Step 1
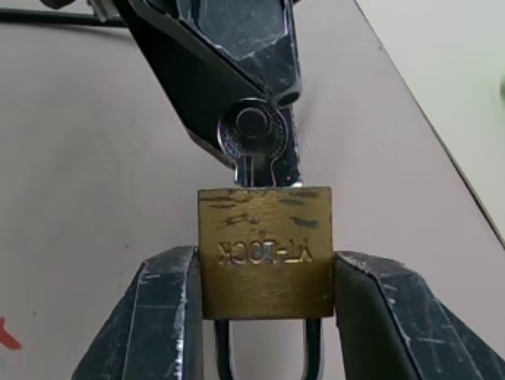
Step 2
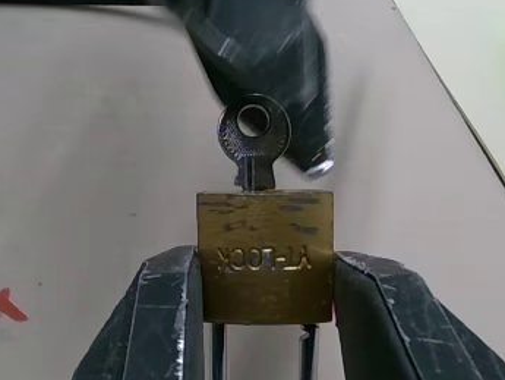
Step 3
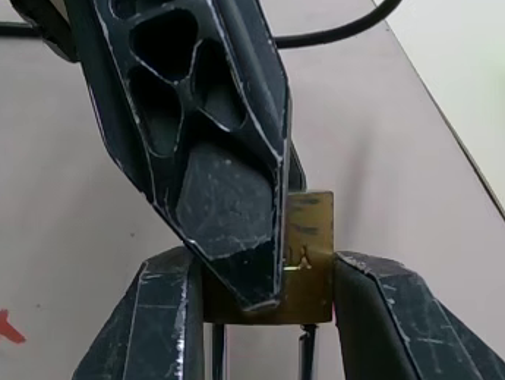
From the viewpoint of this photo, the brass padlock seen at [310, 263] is 9.4 cm away.
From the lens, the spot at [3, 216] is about 20.0 cm away.
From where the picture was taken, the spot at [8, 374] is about 16.6 cm away.
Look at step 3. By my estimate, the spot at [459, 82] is 30.8 cm from the camera.
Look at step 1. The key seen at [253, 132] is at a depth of 11.7 cm.
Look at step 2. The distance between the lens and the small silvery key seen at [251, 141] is 11.8 cm.
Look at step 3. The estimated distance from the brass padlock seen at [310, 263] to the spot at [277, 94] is 2.7 cm.
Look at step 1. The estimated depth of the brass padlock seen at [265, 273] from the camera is 10.8 cm.
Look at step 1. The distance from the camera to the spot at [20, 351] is 17.7 cm.
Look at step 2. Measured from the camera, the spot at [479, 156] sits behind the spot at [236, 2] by 15.6 cm.
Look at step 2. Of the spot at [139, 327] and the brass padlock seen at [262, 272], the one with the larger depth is the brass padlock seen at [262, 272].
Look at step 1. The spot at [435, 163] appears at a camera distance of 28.1 cm.
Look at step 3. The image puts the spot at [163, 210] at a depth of 9.0 cm.
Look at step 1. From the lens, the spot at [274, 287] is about 10.8 cm away.
